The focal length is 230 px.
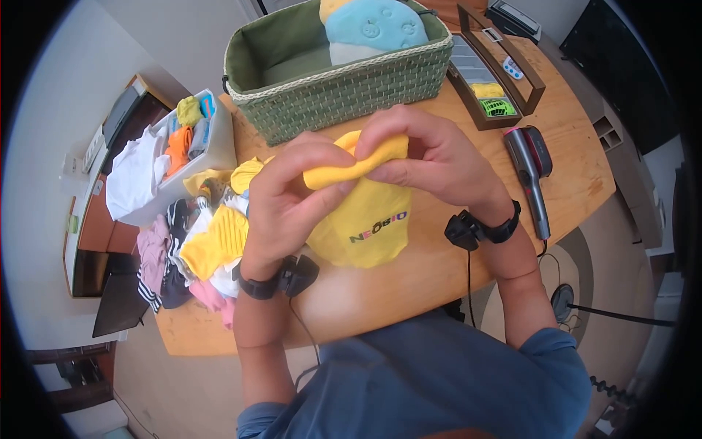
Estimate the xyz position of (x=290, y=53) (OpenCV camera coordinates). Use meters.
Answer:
(-0.145, -0.439, 0.457)

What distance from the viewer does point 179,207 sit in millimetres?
390

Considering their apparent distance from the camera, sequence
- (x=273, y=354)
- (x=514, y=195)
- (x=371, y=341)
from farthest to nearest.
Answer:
(x=514, y=195)
(x=371, y=341)
(x=273, y=354)

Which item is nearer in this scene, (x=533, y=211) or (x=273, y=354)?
(x=273, y=354)

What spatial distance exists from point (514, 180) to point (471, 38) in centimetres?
41.2

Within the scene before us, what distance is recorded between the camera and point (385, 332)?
374mm

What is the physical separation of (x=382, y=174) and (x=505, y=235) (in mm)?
180

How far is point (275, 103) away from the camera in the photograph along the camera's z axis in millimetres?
322

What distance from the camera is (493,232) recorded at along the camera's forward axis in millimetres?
228

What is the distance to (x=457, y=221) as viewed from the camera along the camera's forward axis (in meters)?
0.24

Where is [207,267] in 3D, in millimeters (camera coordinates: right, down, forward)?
(-242, 81, 334)

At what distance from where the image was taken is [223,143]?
0.40 m

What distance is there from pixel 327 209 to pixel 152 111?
1.21 m

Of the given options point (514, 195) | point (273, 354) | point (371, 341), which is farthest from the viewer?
point (514, 195)

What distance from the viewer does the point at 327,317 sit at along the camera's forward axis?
0.40m

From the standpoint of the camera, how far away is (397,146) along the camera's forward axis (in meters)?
0.15

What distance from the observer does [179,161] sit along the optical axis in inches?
13.51

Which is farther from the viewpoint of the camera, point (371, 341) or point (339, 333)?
point (339, 333)

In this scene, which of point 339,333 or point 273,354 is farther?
point 339,333

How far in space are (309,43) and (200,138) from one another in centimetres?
37.5

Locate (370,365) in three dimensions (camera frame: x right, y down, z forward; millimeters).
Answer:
(33, 196, 261)

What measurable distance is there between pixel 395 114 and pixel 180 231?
45.4 centimetres

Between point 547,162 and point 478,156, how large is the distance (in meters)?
0.37
